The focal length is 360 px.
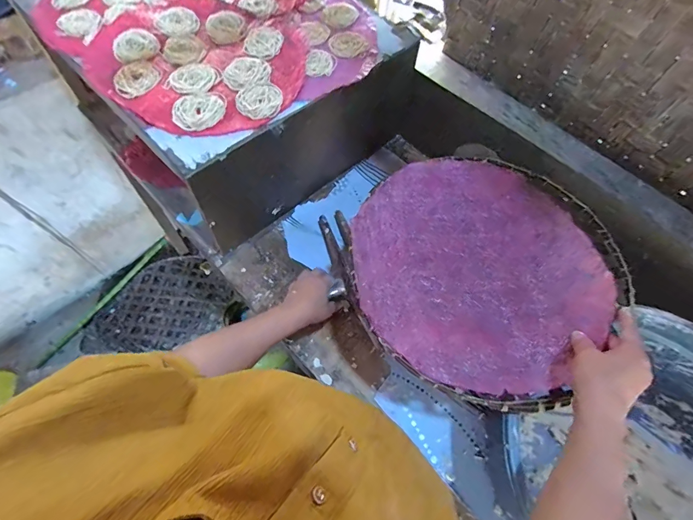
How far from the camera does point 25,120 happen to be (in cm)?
92.6

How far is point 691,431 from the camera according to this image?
1.936 ft

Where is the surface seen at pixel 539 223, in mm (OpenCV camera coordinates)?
(295, -56, 556)

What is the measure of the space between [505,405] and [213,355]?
0.346 meters

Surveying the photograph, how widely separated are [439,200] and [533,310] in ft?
0.683

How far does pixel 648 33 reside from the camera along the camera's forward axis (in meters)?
0.610

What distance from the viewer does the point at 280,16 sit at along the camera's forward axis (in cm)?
70.3

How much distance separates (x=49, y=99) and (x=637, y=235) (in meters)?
1.378

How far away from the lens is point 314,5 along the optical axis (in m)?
0.743

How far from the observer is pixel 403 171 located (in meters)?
0.583

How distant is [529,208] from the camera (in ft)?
1.860

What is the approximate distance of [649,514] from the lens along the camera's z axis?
53.3 cm

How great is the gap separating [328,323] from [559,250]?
1.291 ft

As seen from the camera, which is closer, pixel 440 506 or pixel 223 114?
pixel 440 506

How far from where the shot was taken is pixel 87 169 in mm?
1113

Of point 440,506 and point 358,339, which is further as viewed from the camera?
point 358,339

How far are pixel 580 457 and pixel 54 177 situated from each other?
4.480 ft

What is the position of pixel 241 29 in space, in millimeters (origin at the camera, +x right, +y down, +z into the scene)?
(-194, -424, 671)

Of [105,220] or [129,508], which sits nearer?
[129,508]

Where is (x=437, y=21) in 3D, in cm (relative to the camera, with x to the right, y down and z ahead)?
(24.6, -64.5, 98.5)

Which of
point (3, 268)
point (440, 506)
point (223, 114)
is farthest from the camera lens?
point (3, 268)

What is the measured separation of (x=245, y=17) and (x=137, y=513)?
77.6cm

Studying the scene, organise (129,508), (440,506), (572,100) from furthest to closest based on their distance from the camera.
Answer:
(572,100) → (440,506) → (129,508)
